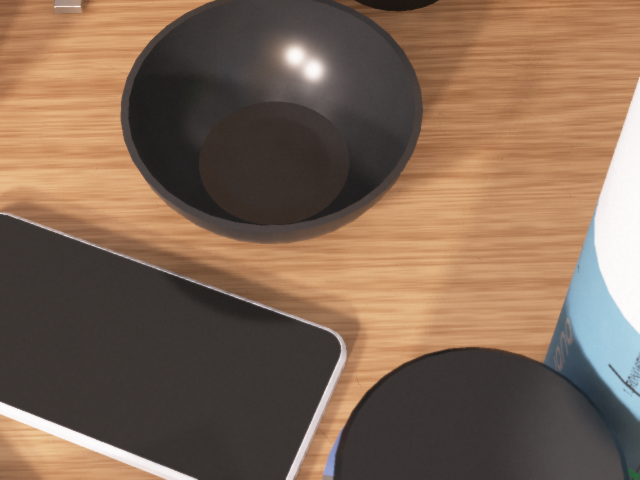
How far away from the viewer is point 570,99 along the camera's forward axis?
1.861 feet

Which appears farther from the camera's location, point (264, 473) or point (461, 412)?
point (264, 473)

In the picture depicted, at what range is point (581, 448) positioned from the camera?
1.146ft

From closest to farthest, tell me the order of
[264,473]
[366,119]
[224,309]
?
[264,473], [224,309], [366,119]

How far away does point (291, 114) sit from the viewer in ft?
1.83

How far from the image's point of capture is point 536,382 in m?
0.36

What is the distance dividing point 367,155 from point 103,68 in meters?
0.13

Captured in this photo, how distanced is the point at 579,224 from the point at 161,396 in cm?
18.2

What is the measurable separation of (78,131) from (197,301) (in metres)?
0.10

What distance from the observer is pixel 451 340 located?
506 millimetres

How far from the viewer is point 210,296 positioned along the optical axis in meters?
0.51

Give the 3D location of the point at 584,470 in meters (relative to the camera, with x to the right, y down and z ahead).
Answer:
(0.069, 0.060, 0.346)

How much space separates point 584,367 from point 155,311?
18.9cm

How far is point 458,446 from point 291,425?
13.8 cm

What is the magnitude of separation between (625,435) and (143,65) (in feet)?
0.82

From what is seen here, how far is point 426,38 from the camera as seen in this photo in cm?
58.5

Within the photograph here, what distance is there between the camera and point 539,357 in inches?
19.79

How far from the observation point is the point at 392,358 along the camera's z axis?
0.50 m

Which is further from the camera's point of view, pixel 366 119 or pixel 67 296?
pixel 366 119

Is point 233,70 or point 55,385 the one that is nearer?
point 55,385

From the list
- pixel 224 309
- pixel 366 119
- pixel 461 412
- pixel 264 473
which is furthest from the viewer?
pixel 366 119

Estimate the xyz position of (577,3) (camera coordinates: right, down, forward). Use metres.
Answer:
(0.116, -0.107, 0.596)

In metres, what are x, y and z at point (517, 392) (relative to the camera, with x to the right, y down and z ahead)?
(0.053, 0.041, 0.358)
